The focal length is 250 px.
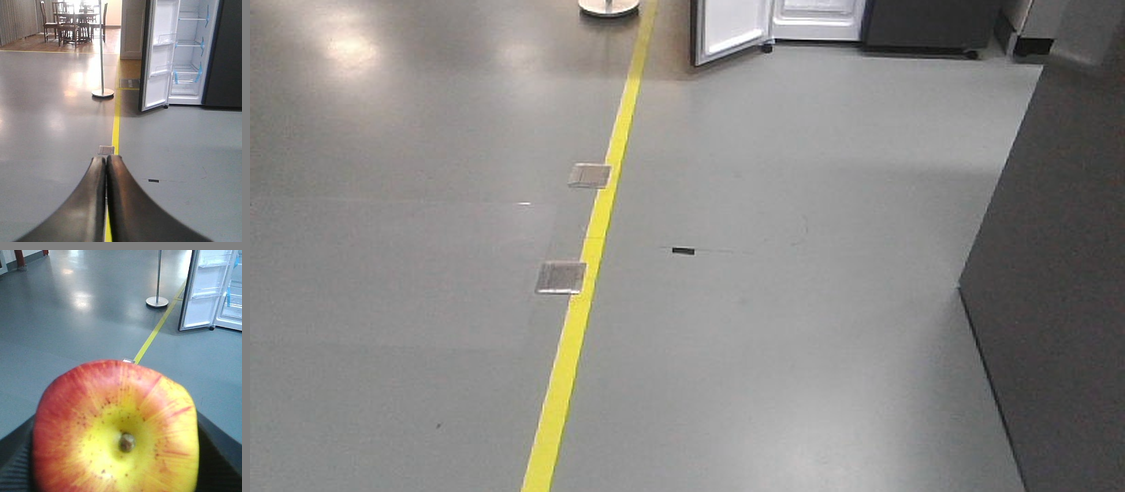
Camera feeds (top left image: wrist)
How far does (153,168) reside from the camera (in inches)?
65.33

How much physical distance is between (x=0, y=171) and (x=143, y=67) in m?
1.424

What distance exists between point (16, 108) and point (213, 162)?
1.910 m

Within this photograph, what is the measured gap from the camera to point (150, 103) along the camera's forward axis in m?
2.432

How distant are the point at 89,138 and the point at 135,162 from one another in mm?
468

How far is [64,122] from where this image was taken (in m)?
2.250

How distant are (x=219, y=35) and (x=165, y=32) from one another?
50.9 centimetres

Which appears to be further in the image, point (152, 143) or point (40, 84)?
point (40, 84)

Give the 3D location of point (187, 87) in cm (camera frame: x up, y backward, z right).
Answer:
(34.8, -266.1, 69.3)

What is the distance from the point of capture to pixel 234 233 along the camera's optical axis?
123.2 centimetres

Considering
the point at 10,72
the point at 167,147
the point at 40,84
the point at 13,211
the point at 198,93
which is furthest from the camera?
the point at 10,72

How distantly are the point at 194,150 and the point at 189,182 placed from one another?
0.392 metres

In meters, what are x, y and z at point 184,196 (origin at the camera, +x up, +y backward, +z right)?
(-0.419, -1.441, 0.352)

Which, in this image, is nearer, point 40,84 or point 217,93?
point 217,93

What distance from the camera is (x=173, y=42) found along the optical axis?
7.424 feet

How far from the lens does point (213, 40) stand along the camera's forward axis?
238.2 centimetres

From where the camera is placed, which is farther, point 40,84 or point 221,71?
point 40,84

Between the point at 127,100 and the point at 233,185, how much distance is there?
1.519m

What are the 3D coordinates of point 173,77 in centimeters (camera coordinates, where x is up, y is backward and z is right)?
(44.6, -257.4, 53.1)

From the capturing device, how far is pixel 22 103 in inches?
104.03

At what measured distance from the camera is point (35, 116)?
2.355 meters

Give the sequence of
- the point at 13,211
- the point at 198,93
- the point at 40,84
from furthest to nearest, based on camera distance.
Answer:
the point at 40,84 > the point at 198,93 > the point at 13,211

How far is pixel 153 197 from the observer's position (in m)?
1.419
